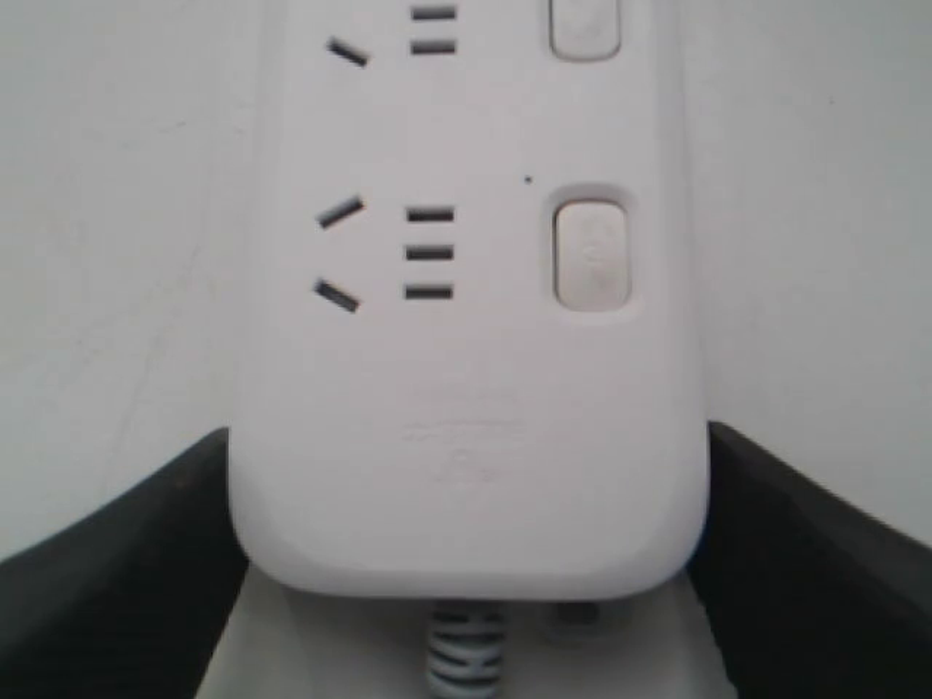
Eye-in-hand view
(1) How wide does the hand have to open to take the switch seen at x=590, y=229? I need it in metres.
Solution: It's about 0.011 metres across.
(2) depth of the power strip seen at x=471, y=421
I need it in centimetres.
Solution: That's 10.5 centimetres.
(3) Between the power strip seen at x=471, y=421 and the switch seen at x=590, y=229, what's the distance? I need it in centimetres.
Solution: Close to 3.5 centimetres.
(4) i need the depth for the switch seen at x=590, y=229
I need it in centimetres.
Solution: 11.1 centimetres from the camera.
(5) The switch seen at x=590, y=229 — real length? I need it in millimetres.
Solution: Probably 17 millimetres.
